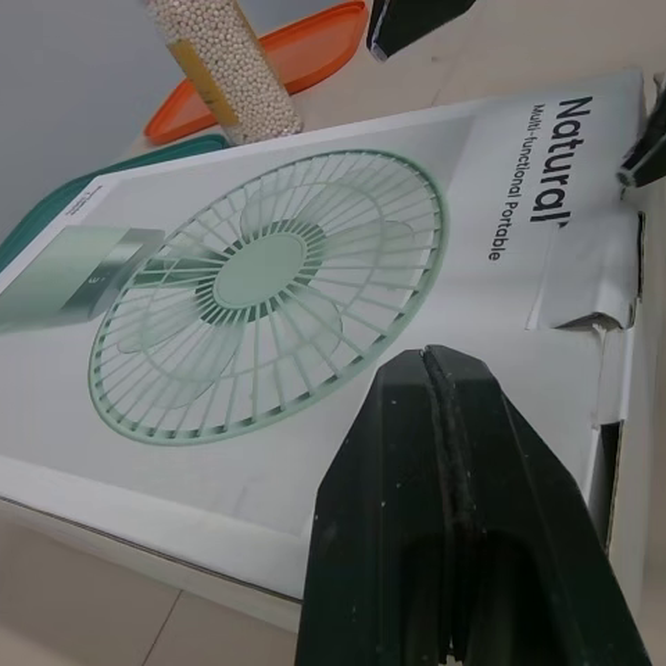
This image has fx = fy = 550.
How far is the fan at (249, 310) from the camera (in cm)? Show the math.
Physical size ≈ 10.8 cm
Endpoints: (96, 409), (438, 191)
Apparent size = √((438 − 96)² + (409 − 191)²) = 406 px
Depth = focal length × physical size ÷ apparent size = 550 × 10.8 ÷ 406 = 14.6 cm
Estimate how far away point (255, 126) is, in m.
0.406
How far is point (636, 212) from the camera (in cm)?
12.2
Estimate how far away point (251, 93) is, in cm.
39.2
